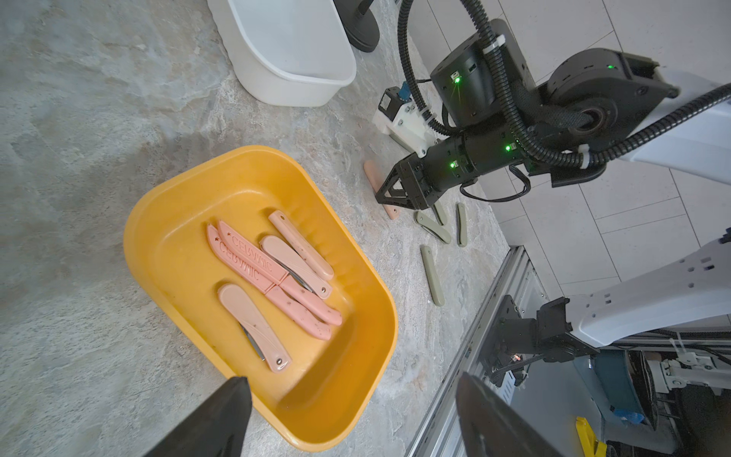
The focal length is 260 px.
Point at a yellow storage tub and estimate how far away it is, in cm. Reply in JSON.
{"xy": [310, 400], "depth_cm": 26.2}
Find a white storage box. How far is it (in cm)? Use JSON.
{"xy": [285, 40], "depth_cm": 37.1}
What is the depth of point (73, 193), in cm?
20.0
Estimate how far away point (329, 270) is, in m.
0.306
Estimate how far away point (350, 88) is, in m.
0.429
